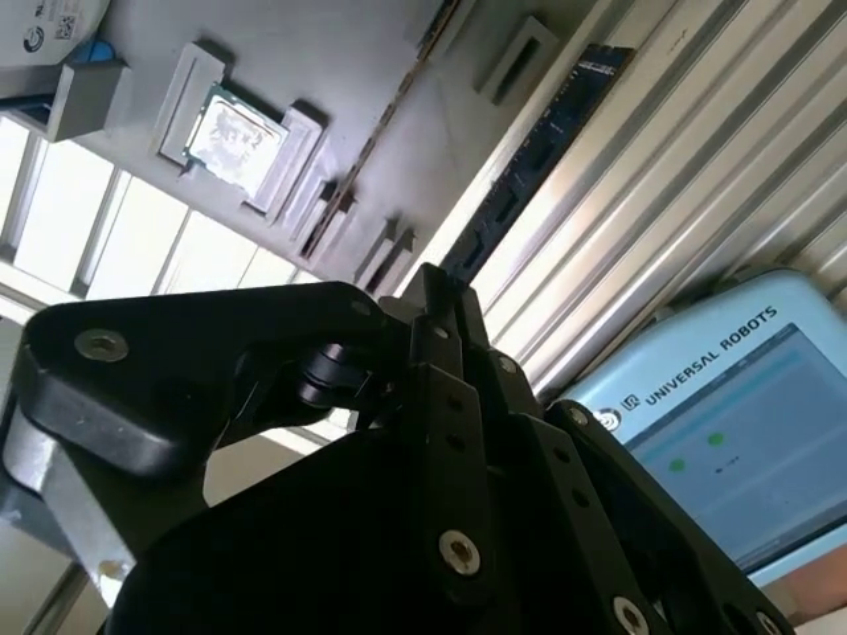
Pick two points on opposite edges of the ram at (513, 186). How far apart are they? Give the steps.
Real span ≈ 7.4 cm
Endpoints: (451, 275), (613, 47)
Span in pixels = √((613 - 451)² + (275 - 47)²) = 280 px
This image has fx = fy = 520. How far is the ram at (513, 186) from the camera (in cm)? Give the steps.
Depth = focal length · real span / span in pixels = 520 · 7.4 / 280 = 13.7 cm
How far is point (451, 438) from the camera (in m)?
0.082
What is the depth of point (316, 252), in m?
0.251
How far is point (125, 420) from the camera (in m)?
0.065
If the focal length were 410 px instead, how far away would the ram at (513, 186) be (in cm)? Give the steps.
Depth = focal length · real span / span in pixels = 410 · 7.4 / 280 = 10.8 cm
